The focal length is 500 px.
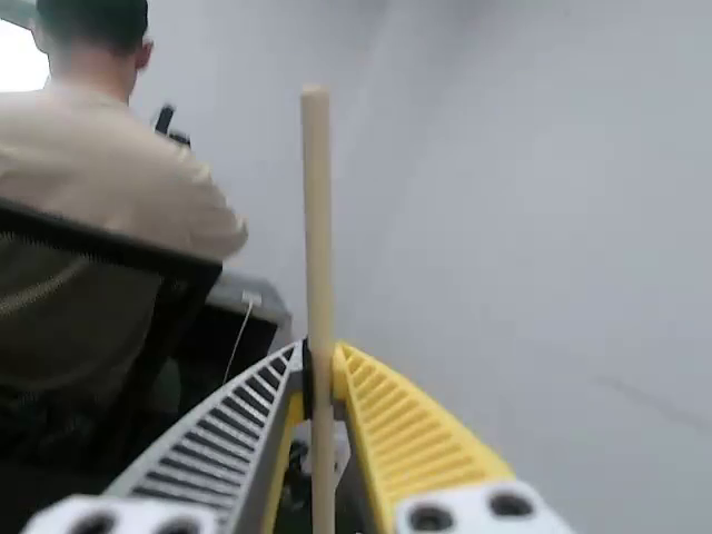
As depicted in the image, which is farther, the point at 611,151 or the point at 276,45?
the point at 276,45

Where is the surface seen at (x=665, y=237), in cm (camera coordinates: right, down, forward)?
(38.0, -2.7, 60.1)

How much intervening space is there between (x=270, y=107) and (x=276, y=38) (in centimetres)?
19.5

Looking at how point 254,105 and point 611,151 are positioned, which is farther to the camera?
point 254,105

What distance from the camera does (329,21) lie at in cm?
149.3

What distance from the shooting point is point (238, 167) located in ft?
4.78

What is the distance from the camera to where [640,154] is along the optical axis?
2.194 ft

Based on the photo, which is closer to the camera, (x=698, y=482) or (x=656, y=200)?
(x=698, y=482)

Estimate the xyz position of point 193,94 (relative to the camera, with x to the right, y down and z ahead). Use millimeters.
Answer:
(-419, -461, 1408)

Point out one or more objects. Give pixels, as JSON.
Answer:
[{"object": "pale wall", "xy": [533, 200]}, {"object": "chopstick", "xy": [315, 211]}]

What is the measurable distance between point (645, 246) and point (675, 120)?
0.548 feet

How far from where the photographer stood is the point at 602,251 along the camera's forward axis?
671 millimetres

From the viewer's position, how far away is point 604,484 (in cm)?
57.5

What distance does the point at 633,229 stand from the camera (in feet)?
2.11

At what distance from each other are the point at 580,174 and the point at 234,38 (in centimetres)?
106.7

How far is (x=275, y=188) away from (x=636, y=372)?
1.11 meters

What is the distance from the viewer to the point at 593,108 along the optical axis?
762mm

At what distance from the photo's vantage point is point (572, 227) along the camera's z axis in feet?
2.39
